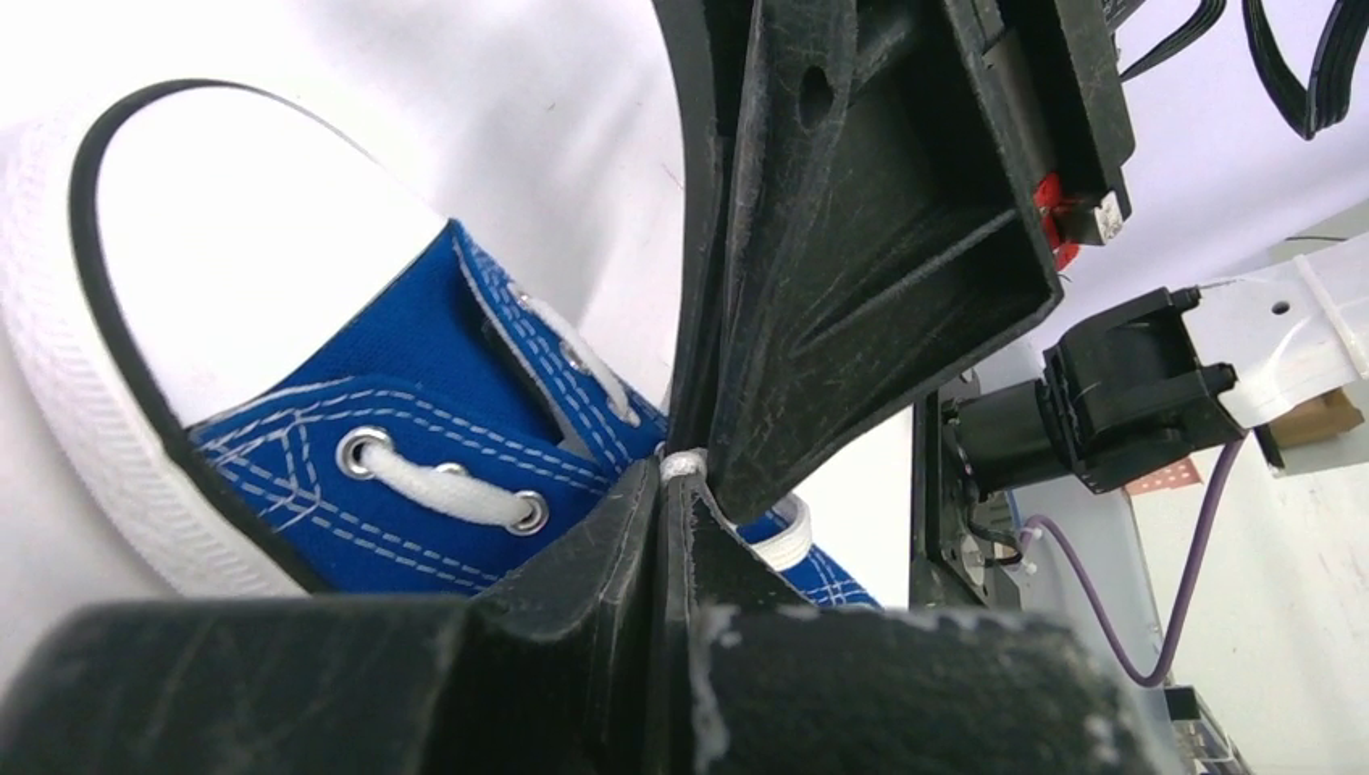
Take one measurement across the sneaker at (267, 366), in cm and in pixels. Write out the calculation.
Physical span: about 7.8 cm
Opposite edges: (115, 522), (423, 207)
Apparent span = sqrt((423 - 115)^2 + (522 - 207)^2) = 441 px
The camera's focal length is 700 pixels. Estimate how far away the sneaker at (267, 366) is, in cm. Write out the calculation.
Distance from the camera = focal length * physical span / apparent span = 700 * 7.8 / 441 = 12.4 cm
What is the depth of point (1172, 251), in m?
0.65
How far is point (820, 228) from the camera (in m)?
0.13
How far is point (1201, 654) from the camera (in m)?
2.11
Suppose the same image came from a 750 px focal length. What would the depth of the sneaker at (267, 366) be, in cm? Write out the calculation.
Distance from the camera = focal length * physical span / apparent span = 750 * 7.8 / 441 = 13.3 cm
